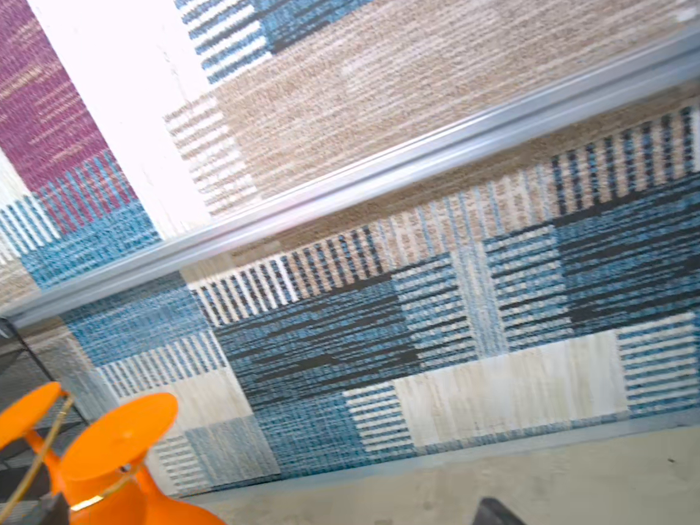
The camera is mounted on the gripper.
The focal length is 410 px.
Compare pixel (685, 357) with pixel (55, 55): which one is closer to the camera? pixel (55, 55)
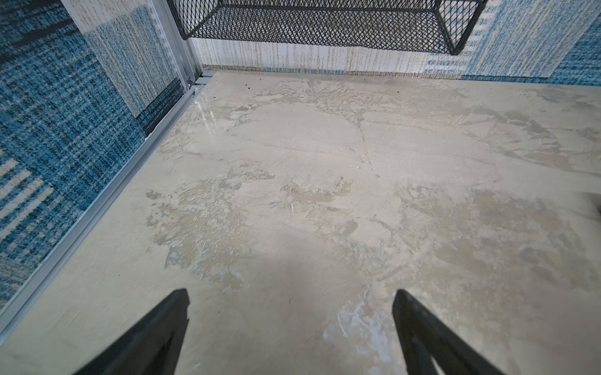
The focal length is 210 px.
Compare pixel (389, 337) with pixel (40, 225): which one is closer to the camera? pixel (389, 337)
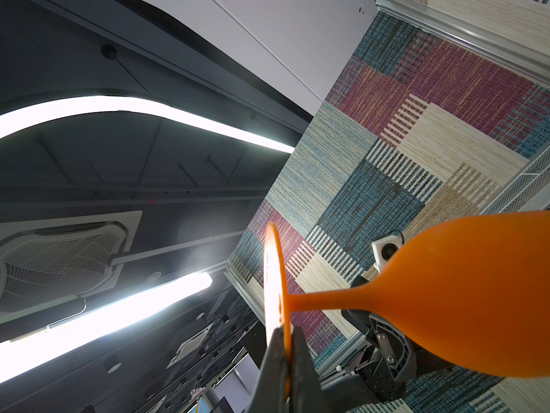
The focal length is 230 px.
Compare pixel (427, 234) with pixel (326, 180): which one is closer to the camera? pixel (427, 234)
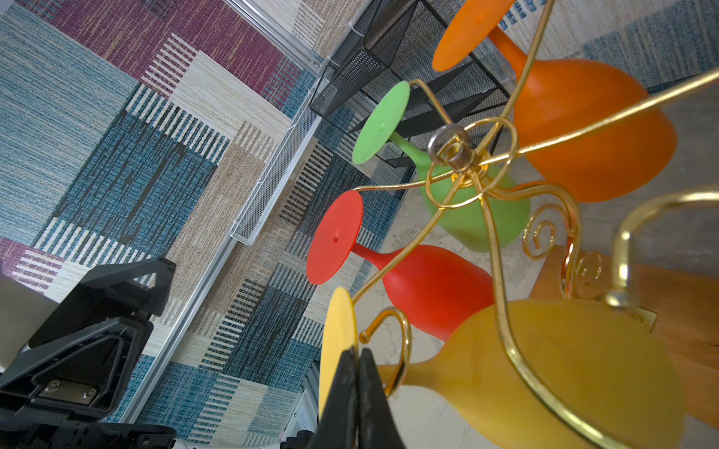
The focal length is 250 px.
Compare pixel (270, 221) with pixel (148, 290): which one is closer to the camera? pixel (148, 290)
